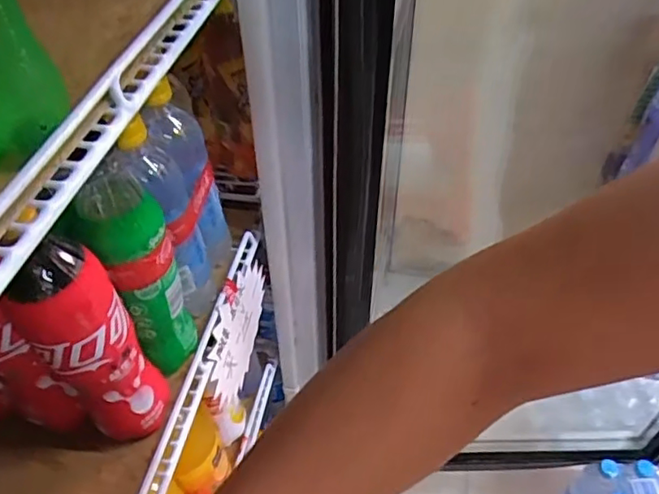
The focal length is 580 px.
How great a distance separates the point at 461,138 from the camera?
1.371 metres

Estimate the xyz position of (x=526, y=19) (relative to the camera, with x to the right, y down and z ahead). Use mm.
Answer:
(372, -431, 1094)

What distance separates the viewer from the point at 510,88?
125.6 cm

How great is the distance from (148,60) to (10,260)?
165 millimetres

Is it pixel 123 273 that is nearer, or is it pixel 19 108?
pixel 19 108

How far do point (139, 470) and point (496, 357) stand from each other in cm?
32.6

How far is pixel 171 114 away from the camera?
0.495 metres

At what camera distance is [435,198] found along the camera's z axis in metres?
1.514

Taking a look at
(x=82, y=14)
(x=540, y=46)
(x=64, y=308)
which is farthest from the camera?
(x=540, y=46)

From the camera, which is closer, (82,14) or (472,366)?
(472,366)

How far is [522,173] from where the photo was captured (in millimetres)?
1174

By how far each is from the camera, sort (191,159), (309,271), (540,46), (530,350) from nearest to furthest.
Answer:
(530,350)
(191,159)
(309,271)
(540,46)

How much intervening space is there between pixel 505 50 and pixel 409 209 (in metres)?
0.490

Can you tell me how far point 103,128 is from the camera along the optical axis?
12.25 inches

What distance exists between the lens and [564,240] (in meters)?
0.247

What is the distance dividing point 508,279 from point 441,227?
1334 millimetres

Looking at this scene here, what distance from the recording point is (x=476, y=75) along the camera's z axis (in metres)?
1.214

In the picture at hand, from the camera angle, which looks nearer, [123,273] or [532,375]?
[532,375]

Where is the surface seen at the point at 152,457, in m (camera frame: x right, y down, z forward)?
(-0.141, 0.168, 0.459)

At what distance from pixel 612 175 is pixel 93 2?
43.33 inches

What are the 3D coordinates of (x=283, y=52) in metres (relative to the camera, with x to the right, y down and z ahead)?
(-0.039, -0.167, 0.497)

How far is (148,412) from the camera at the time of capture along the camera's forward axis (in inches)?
17.90

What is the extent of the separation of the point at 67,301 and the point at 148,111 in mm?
187
